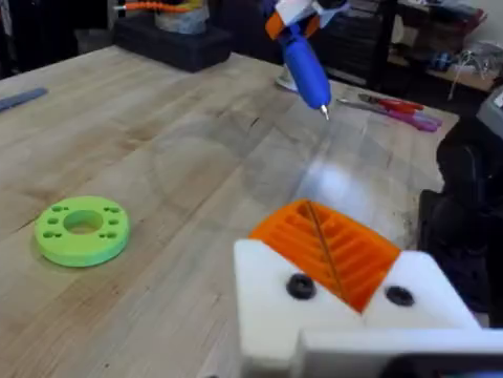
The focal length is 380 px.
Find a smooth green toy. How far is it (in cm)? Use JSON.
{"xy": [83, 229], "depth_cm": 39.4}
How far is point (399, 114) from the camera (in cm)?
76.8
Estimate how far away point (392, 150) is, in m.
0.647
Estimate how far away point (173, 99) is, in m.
0.702
